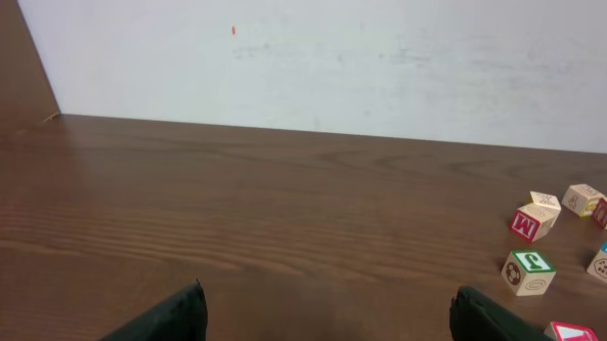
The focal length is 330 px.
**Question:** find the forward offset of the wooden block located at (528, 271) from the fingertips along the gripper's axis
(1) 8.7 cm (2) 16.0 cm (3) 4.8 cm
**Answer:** 2

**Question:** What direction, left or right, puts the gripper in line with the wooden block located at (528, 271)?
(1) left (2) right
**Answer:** 2

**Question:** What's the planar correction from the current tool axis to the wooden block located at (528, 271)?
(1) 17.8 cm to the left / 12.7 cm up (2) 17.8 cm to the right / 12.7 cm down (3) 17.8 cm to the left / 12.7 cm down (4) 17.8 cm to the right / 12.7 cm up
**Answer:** 2

